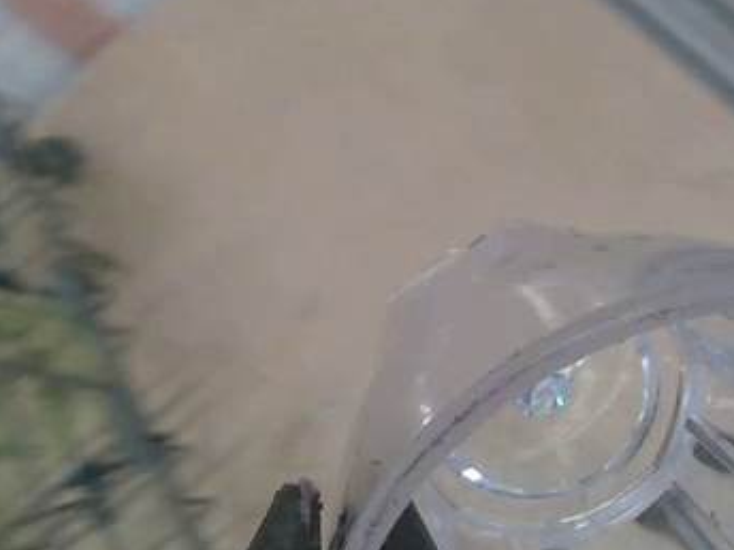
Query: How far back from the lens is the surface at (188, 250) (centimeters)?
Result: 48.0 centimeters.
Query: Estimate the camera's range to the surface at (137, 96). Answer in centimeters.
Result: 52.8 centimeters.
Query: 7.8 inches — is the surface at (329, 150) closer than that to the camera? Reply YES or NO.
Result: NO.
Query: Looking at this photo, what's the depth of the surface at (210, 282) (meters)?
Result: 0.469 meters.
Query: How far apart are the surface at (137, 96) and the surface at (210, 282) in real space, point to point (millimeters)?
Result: 144 millimeters.
